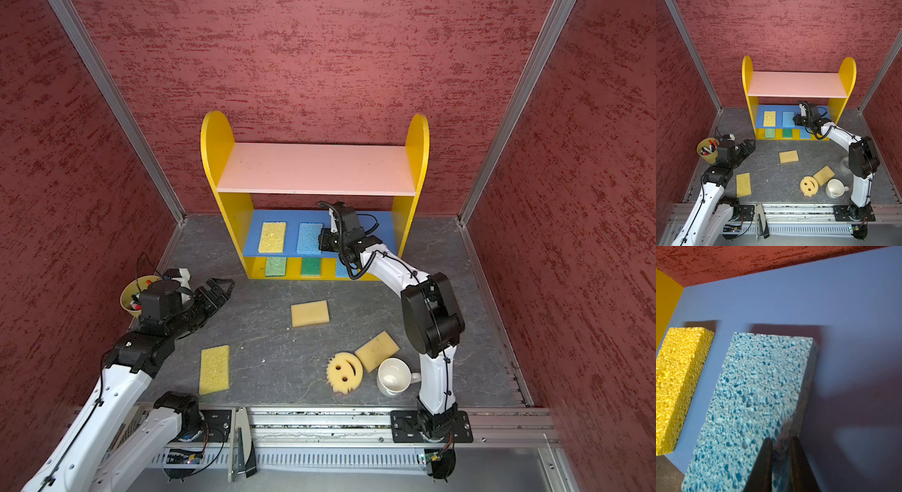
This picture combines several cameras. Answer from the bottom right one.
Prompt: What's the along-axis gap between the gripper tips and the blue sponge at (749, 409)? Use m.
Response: ~0.020 m.

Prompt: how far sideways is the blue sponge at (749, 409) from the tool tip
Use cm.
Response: 1.8 cm left.

